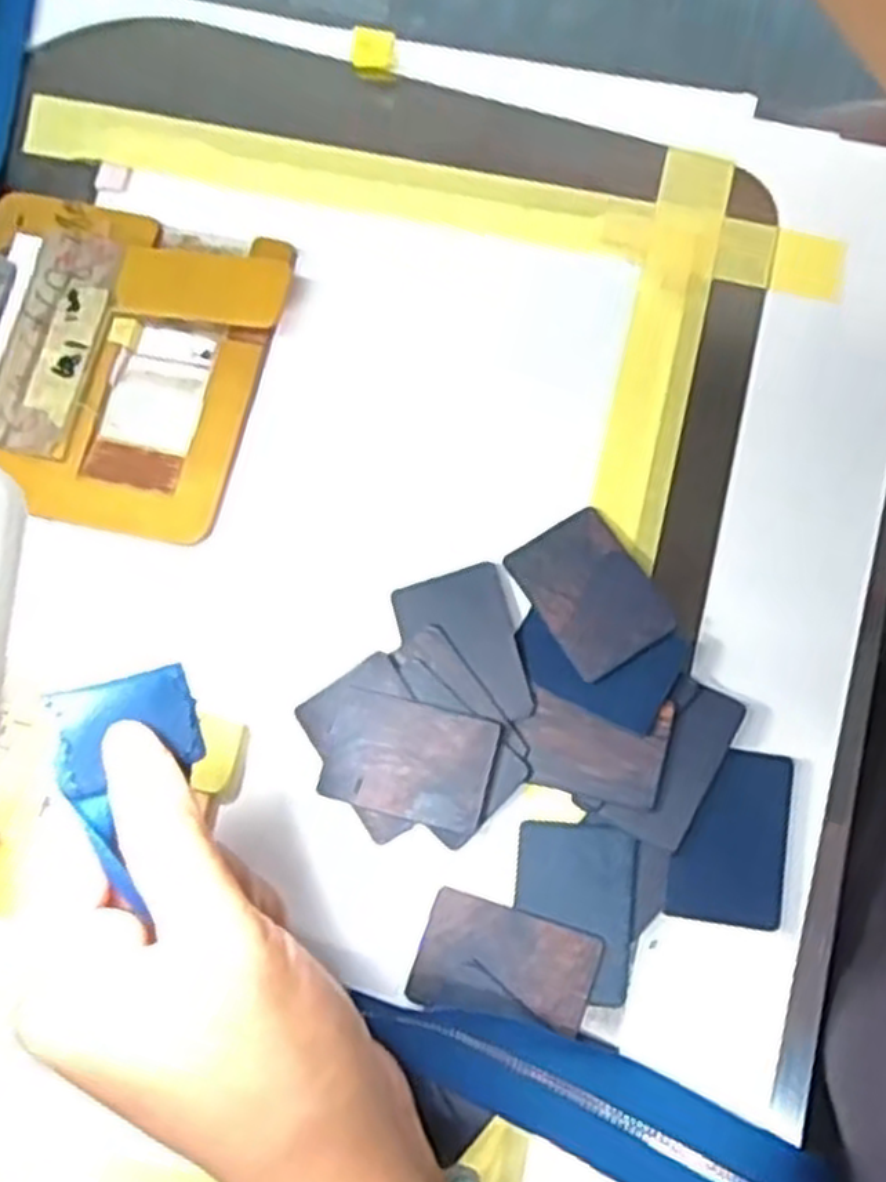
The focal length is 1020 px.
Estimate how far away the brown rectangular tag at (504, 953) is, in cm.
29.7
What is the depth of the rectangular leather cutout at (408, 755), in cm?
31.1
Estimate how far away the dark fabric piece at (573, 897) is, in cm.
30.2
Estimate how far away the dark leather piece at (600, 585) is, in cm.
32.2
